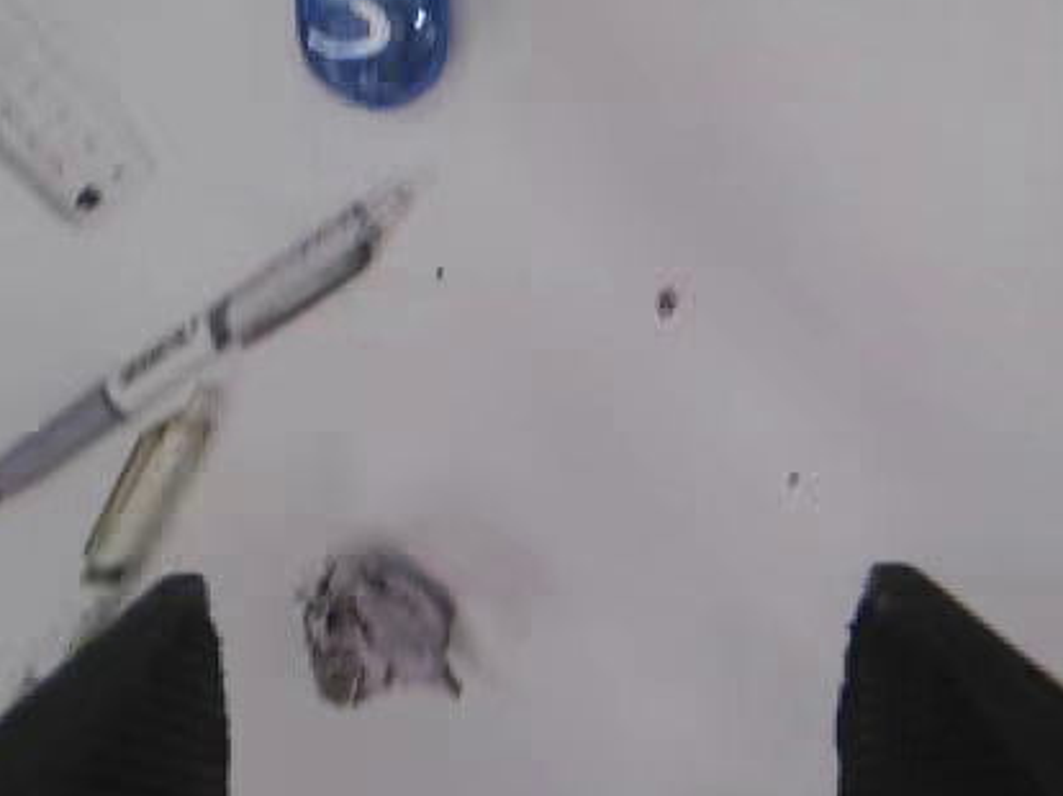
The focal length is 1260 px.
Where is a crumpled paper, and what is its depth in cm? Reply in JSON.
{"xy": [378, 627], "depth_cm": 31.4}
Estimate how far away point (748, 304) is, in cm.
32.9
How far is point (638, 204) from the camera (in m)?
0.328
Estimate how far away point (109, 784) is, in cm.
9.0
